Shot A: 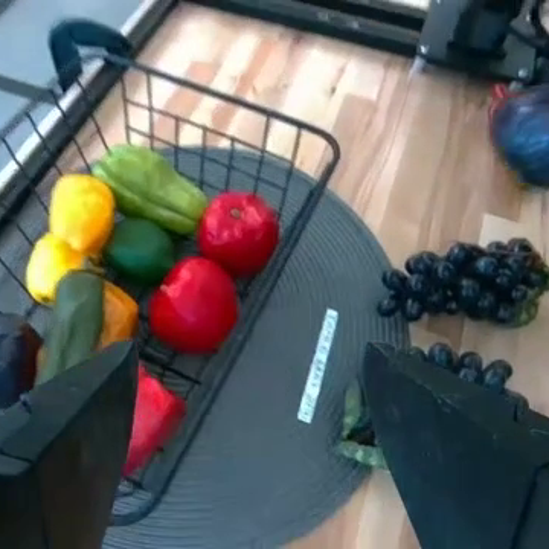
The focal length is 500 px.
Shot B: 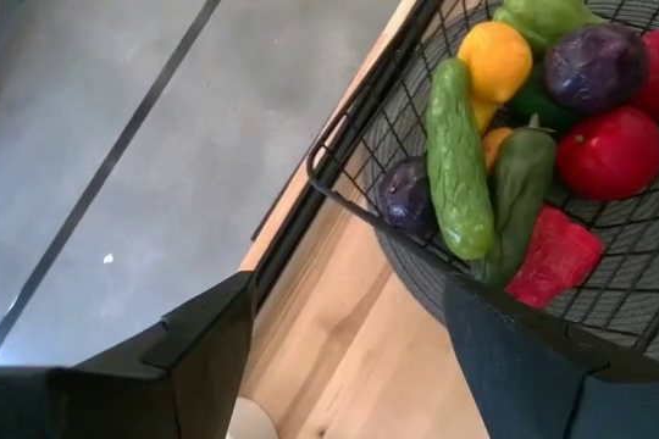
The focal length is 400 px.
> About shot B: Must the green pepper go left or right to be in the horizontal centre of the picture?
left
